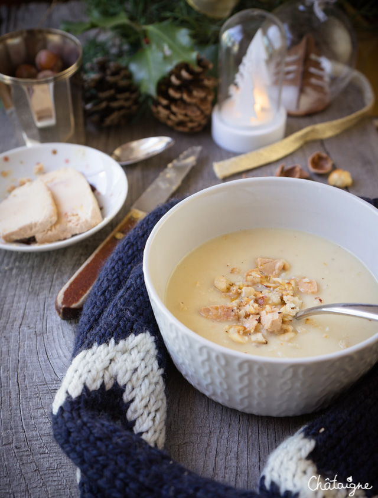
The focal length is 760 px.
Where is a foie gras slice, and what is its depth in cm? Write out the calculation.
Pixel: (69, 205)
Endpoints: (67, 238), (71, 168)
Size in pixels = √((71 - 67)² + (238 - 168)²) = 70 px
Real size ≈ 5.0 cm
Distance = focal length · real size / size in pixels = 760 · 5.0 / 70 = 54.3 cm
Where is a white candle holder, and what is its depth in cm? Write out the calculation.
Pixel: (250, 82)
Endpoints: (244, 151), (255, 9)
Size in pixels = √((255 - 244)² + (151 - 9)²) = 142 px
Real size ≈ 11.8 cm
Distance = focal length · real size / size in pixels = 760 · 11.8 / 142 = 63.2 cm
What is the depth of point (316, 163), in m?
0.608
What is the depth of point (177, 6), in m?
0.694
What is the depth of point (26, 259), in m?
0.535
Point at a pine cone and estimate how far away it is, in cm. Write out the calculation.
Pixel: (185, 96)
Endpoints: (172, 128), (202, 58)
Size in pixels = √((202 - 172)² + (128 - 58)²) = 76 px
Real size ≈ 6.3 cm
Distance = focal length · real size / size in pixels = 760 · 6.3 / 76 = 63.0 cm
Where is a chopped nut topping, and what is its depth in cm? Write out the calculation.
Pixel: (260, 302)
Endpoints: (209, 319), (314, 281)
Size in pixels = √((314 - 209)² + (319 - 281)²) = 112 px
Real size ≈ 6.4 cm
Distance = focal length · real size / size in pixels = 760 · 6.4 / 112 = 43.4 cm
